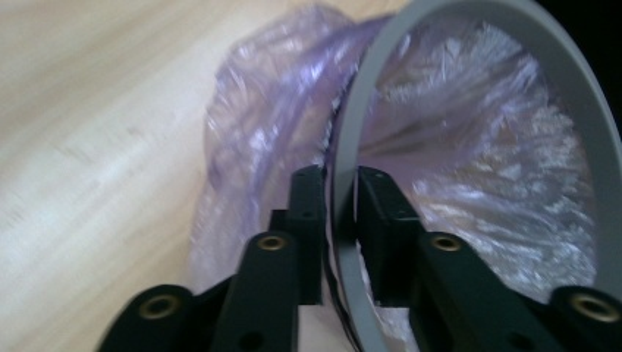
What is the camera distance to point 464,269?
63mm

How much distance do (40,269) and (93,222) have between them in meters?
0.055

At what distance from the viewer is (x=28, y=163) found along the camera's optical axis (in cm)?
28.5

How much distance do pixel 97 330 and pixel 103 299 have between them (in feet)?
0.089

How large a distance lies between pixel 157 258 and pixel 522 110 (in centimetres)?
33.5

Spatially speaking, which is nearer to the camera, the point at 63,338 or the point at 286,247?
the point at 286,247

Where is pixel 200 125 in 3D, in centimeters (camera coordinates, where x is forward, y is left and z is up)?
(34.7, 12.1, 5.5)

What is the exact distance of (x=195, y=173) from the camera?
1.113 ft

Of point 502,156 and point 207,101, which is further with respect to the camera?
point 207,101

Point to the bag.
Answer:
(257,132)

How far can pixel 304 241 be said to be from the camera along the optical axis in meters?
0.079

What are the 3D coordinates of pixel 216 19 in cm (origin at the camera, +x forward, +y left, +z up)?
(36.8, 11.0, 18.2)

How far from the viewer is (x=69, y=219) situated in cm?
29.1

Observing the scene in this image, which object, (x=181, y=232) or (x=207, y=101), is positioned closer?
(x=181, y=232)

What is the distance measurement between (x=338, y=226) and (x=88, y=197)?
29.6 centimetres

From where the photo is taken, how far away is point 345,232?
0.330 ft

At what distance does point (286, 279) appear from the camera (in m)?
0.061

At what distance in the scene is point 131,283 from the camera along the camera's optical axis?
0.997 feet
